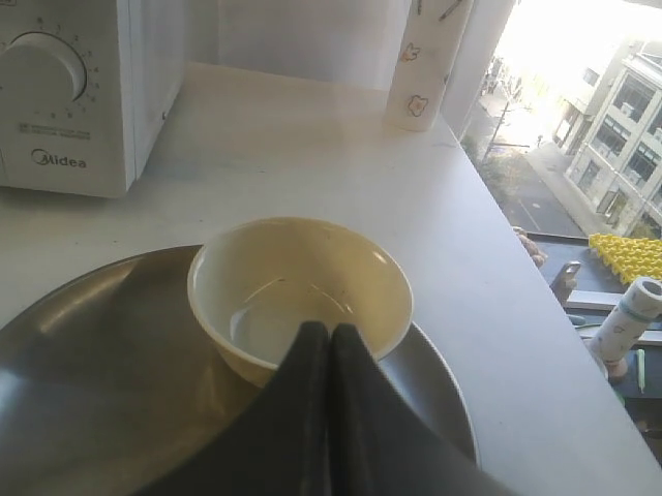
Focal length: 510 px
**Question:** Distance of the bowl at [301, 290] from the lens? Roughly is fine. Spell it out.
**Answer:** Thirty-six centimetres

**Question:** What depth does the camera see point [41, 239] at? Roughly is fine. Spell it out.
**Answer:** Thirty-eight centimetres

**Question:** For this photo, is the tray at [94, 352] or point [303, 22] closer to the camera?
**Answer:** The tray at [94, 352]

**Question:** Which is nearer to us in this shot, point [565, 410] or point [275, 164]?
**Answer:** Point [565, 410]

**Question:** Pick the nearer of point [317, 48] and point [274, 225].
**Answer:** Point [274, 225]

